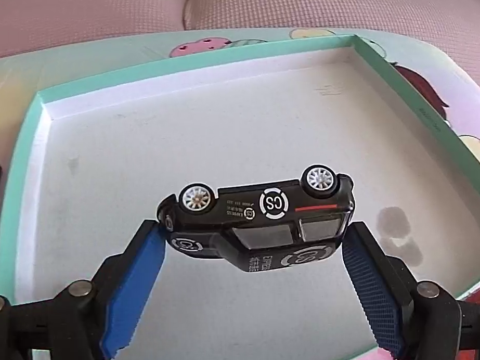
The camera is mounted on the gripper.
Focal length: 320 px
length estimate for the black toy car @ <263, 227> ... 6.5 centimetres
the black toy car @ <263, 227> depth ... 10.0 centimetres
